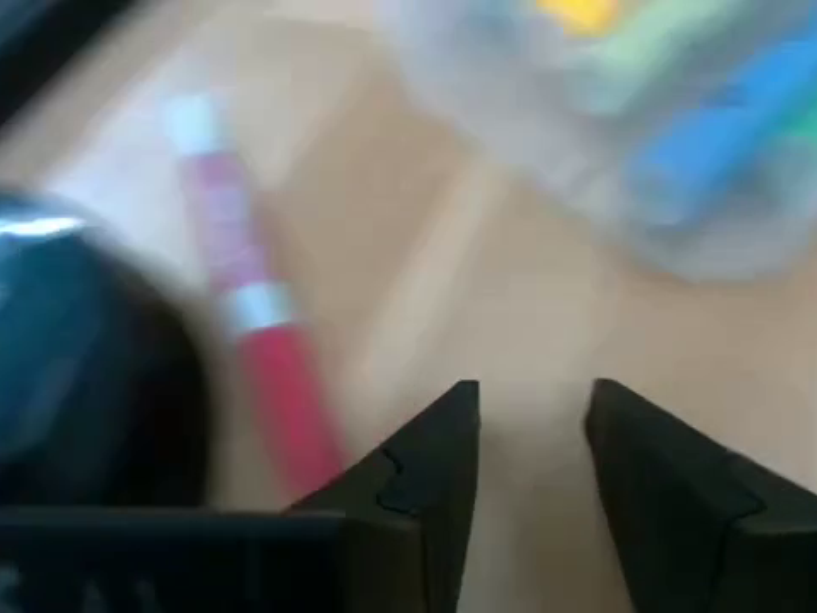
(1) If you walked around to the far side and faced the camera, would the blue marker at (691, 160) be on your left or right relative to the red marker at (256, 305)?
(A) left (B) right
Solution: A
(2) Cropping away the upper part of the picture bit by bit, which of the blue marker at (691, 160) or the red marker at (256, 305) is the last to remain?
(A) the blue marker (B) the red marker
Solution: B
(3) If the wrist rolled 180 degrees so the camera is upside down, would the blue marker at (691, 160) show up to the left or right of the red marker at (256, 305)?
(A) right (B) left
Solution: B
